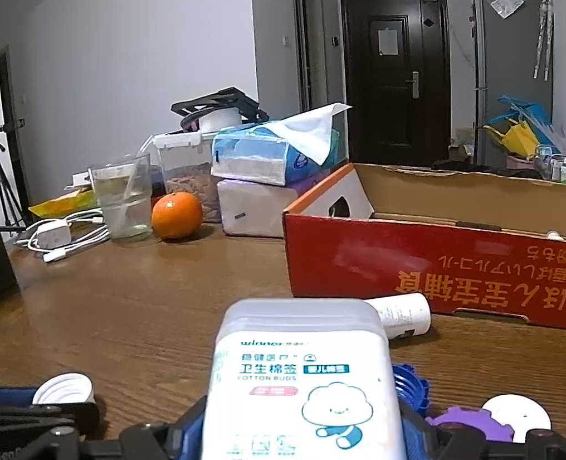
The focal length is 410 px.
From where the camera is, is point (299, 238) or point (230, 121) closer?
point (299, 238)

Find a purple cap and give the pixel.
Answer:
(467,421)

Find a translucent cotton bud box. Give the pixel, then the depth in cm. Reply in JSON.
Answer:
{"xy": [305, 396], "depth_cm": 10.8}

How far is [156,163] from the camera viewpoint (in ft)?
1.861

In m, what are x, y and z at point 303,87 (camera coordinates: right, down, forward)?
(0.171, -1.307, 3.645)

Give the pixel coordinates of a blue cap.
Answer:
[408, 387]

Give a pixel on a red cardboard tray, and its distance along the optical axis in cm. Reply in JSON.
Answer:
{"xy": [486, 267], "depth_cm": 26.9}

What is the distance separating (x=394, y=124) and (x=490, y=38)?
2.106 m

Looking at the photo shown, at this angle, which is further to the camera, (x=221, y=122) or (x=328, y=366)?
(x=221, y=122)

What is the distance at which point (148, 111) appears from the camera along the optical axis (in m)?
3.029

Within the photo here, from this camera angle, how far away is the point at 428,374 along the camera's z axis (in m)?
0.232

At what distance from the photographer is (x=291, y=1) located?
10.320 feet

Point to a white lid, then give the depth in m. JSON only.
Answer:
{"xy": [522, 415], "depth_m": 0.175}

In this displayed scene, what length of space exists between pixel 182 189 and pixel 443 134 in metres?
4.379

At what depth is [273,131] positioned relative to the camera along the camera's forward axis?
0.456 m

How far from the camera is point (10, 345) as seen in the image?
0.304m

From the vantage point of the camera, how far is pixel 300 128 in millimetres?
497

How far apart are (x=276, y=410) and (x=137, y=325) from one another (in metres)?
0.249

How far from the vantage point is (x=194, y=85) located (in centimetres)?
283.6

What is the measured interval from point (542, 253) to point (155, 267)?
0.368 metres

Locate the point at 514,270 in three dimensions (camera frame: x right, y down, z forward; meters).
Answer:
(0.163, 0.023, 0.261)

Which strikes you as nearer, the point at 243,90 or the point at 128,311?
the point at 128,311
